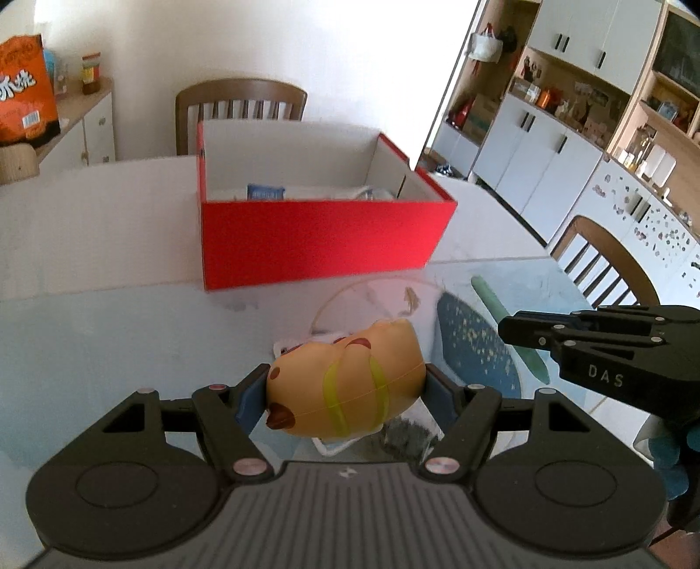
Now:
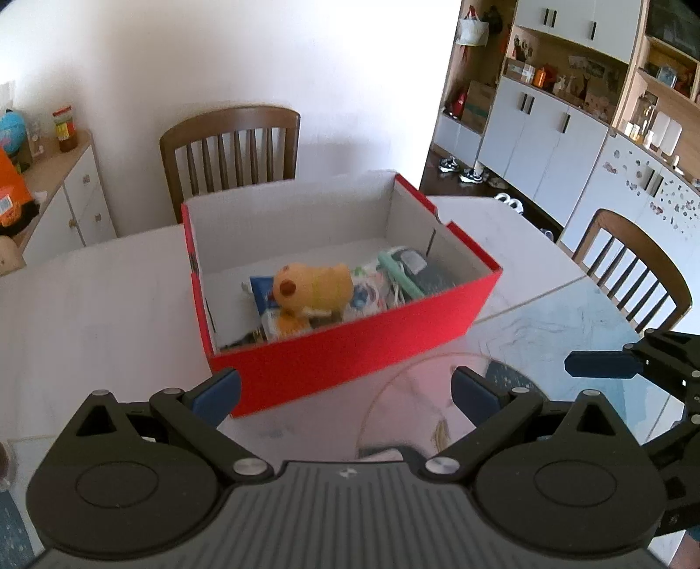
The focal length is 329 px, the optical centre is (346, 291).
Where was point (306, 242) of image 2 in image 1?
[294, 178]
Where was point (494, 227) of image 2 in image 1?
[467, 202]
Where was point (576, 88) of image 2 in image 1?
[578, 112]
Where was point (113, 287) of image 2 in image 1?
[121, 192]
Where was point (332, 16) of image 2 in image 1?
[351, 9]
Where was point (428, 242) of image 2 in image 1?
[399, 187]
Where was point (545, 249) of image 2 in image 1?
[512, 225]
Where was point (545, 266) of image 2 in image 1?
[510, 240]
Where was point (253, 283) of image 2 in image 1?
[249, 188]
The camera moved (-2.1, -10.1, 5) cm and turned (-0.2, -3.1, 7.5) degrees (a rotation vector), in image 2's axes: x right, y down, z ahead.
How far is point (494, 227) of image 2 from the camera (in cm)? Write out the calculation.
Same point in image 1: (467, 202)
Lens distortion: too large to triangulate
Estimated depth ~ 57.1 cm
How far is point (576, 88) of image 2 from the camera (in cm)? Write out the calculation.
Same point in image 1: (578, 112)
Lens distortion: too large to triangulate
Estimated depth ~ 160.3 cm
